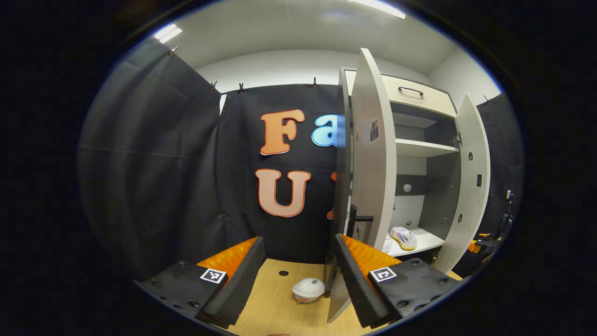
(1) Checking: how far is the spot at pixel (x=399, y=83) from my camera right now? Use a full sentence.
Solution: The depth of the spot at pixel (x=399, y=83) is 42.6 centimeters.
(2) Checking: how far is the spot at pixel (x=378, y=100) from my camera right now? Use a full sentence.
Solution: The depth of the spot at pixel (x=378, y=100) is 17.9 centimeters.
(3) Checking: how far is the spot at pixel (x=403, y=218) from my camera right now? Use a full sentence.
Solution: The depth of the spot at pixel (x=403, y=218) is 67.8 centimeters.
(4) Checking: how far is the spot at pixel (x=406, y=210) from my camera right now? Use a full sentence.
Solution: The depth of the spot at pixel (x=406, y=210) is 67.8 centimeters.
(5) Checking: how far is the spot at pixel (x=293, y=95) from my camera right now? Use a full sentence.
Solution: The depth of the spot at pixel (x=293, y=95) is 101.0 centimeters.
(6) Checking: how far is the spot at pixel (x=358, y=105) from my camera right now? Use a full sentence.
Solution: The depth of the spot at pixel (x=358, y=105) is 35.0 centimeters.
